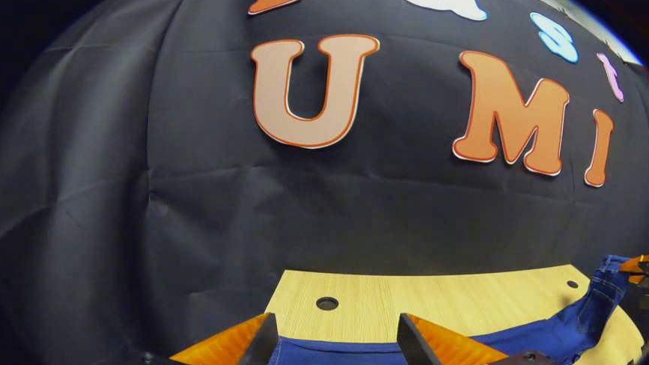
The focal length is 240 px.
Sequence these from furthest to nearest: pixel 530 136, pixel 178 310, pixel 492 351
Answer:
pixel 178 310 > pixel 530 136 > pixel 492 351

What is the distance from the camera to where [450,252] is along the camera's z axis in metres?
0.277

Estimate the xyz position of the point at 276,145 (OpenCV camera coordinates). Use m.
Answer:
(-0.052, -0.047, 0.255)

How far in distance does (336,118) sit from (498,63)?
199 mm

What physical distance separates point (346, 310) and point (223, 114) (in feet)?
0.945

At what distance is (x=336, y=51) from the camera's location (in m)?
0.205

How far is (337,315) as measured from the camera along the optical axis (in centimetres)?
22.6

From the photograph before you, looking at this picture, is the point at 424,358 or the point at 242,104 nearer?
the point at 424,358

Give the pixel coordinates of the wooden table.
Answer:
(471, 295)

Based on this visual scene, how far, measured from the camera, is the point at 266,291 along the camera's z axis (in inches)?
12.00

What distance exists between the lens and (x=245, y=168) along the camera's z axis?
26.4 centimetres

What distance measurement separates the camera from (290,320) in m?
0.216

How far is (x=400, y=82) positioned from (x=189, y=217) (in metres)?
0.302

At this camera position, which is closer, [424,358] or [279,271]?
[424,358]

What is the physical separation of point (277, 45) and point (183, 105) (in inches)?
5.06

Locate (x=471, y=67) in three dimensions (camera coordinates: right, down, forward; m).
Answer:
(0.149, -0.145, 0.189)

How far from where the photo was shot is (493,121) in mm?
205

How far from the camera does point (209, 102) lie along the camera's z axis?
238 mm
